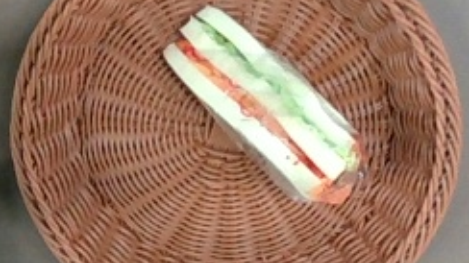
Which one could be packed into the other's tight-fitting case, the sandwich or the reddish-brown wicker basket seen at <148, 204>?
the sandwich
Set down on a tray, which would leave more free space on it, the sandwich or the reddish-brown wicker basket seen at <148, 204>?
the sandwich
